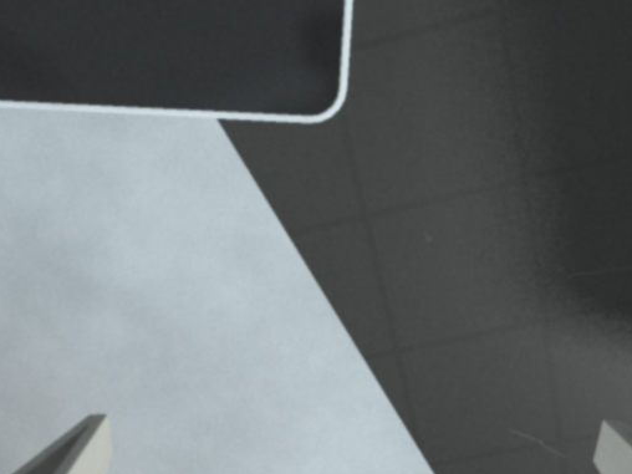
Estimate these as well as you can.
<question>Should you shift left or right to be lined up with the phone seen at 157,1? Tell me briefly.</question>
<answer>Left for the phone seen at 157,1.</answer>
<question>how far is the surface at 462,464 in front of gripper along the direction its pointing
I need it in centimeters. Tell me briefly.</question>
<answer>9.5 centimetres from the fingertips.</answer>
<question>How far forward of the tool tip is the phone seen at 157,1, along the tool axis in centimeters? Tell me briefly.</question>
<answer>Close to 9.3 centimetres.</answer>
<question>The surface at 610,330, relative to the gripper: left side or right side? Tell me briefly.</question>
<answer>Easy: right.</answer>
